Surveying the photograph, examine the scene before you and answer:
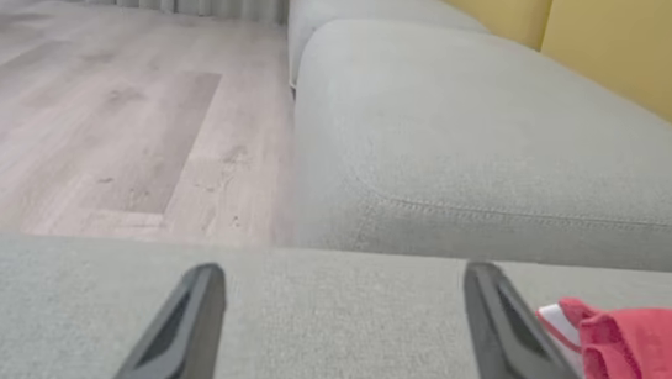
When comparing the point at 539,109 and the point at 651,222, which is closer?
the point at 651,222

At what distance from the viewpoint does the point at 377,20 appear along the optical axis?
1465mm

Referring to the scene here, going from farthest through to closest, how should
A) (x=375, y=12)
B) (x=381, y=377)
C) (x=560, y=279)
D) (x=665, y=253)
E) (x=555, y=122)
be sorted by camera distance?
1. (x=375, y=12)
2. (x=555, y=122)
3. (x=665, y=253)
4. (x=560, y=279)
5. (x=381, y=377)

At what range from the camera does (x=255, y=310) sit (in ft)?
0.980

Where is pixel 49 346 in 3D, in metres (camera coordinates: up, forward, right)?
(-0.068, 0.257, -0.124)

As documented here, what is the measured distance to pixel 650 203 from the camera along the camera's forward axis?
23.50 inches

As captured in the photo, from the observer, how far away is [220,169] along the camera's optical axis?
142.8cm

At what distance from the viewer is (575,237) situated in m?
0.567

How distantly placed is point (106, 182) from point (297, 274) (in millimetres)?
1050

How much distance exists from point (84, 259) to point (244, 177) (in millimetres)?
1070

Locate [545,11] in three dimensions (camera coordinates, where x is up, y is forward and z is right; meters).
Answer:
(0.453, 1.570, 0.536)

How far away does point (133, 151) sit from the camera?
4.800 ft

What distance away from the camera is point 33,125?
5.048 feet

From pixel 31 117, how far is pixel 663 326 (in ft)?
5.461

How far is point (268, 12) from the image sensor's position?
3457 mm

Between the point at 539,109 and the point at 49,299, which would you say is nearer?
the point at 49,299

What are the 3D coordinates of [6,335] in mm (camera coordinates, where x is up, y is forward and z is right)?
(-65, 263, -146)

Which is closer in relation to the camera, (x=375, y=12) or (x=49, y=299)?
(x=49, y=299)

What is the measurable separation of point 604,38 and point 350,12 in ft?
2.211

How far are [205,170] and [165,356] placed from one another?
53.33 inches

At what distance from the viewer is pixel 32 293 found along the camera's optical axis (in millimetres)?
298

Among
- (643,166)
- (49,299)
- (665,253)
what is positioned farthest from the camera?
(643,166)

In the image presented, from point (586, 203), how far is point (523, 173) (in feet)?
0.218
